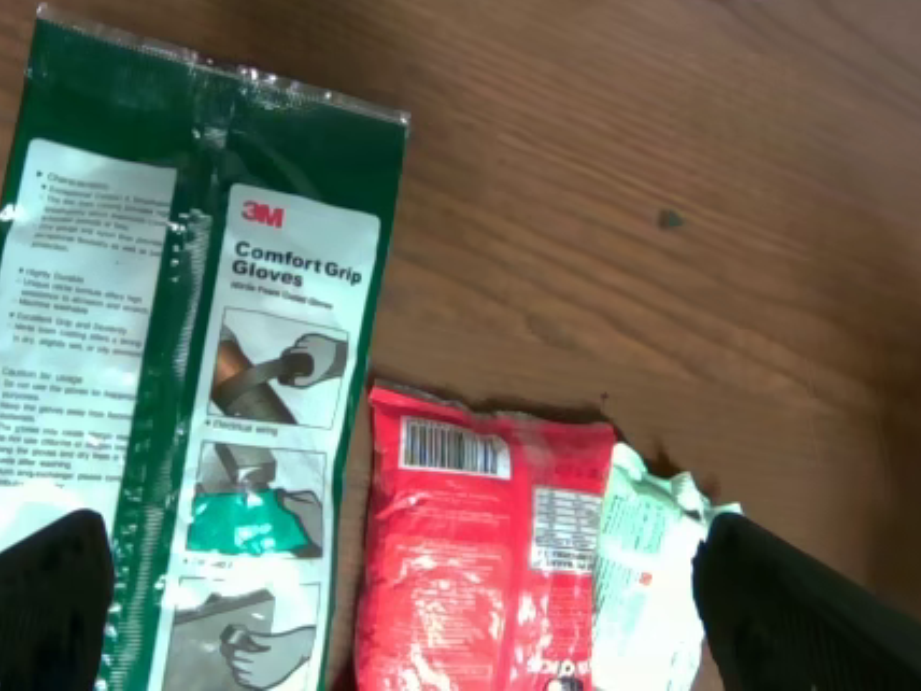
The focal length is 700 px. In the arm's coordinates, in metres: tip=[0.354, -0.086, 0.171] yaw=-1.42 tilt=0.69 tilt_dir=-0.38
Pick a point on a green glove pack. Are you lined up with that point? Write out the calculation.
Green glove pack: pixel (201, 194)
Going straight down, the gripper lands at: (214, 455)
Error right in the picture ≈ -0.009 m
Error up in the picture ≈ 0.093 m
Picture right, in the arm's axes = (cos(yaw), sin(yaw)) = (cos(-1.42), sin(-1.42)) = (0.150, -0.989)
Picture up, in the arm's axes = (-sin(yaw), cos(yaw)) = (0.989, 0.150)
Move = error right × picture right + error up × picture up = -0.009 × (0.150, -0.989) + 0.093 × (0.989, 0.150) = (0.091, 0.023) m
Target = tip + move = (0.354, -0.086) + (0.091, 0.023) = (0.445, -0.063) m
Distance to move = √(0.091² + 0.023²) = 0.094 m
Lined up (within 0.02 m)? 0.094 ≥ 0.02, so no
